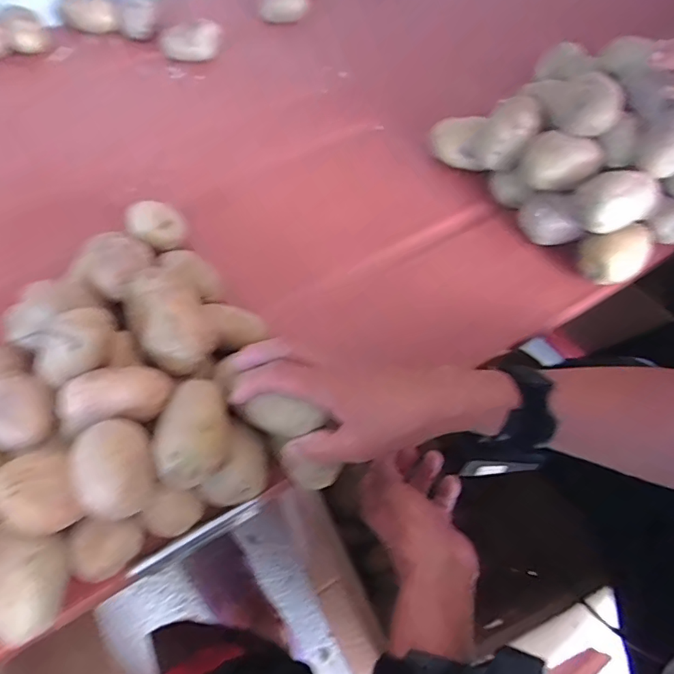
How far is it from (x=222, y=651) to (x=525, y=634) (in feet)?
1.023

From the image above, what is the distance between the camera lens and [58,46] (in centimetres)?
69.9

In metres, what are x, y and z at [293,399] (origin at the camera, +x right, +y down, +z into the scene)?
(-0.031, 0.045, 0.354)

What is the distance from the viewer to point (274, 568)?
0.757m

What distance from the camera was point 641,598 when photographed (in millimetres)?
640

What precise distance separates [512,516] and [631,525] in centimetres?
14.5

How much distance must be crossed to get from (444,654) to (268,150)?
555 mm

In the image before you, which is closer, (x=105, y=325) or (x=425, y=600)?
(x=425, y=600)

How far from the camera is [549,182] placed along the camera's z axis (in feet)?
1.651

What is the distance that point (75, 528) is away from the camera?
0.349 metres

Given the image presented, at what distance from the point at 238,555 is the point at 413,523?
1.552 ft

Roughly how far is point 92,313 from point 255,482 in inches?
6.96

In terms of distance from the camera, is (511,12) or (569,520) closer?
(569,520)

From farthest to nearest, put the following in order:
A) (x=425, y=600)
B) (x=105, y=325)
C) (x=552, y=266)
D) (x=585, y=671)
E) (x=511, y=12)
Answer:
1. (x=511, y=12)
2. (x=585, y=671)
3. (x=552, y=266)
4. (x=105, y=325)
5. (x=425, y=600)

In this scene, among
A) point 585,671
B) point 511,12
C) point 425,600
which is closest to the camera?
point 425,600

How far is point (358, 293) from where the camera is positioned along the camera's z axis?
0.657m

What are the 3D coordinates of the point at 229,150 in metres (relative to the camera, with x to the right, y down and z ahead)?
(-0.139, -0.242, 0.642)

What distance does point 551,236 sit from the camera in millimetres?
522

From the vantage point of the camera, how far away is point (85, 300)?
414mm

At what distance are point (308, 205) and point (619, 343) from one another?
0.535 meters

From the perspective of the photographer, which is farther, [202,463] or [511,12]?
[511,12]

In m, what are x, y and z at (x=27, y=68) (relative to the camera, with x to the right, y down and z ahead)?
(-0.429, -0.372, 0.687)

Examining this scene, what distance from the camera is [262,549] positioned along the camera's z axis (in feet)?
2.543
